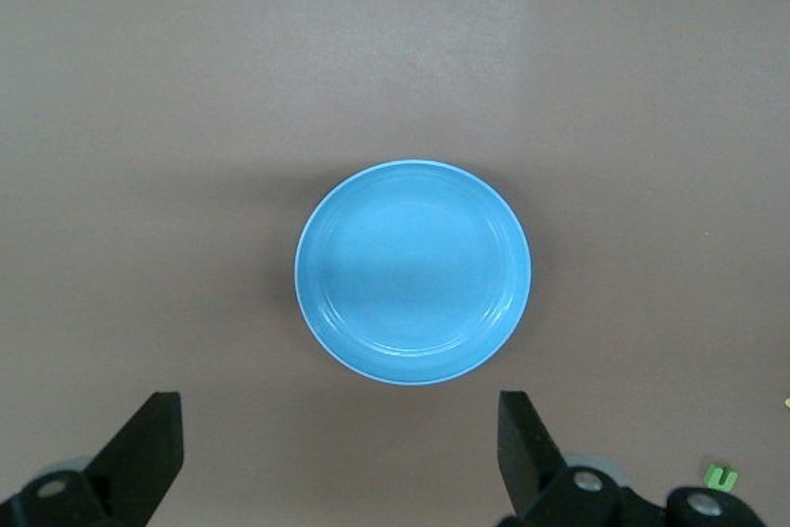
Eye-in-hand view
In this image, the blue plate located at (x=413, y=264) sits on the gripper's right.
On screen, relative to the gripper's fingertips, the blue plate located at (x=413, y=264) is higher.
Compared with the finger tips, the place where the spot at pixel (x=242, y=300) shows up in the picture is higher.
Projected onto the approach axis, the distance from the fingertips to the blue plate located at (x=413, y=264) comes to 304 mm.
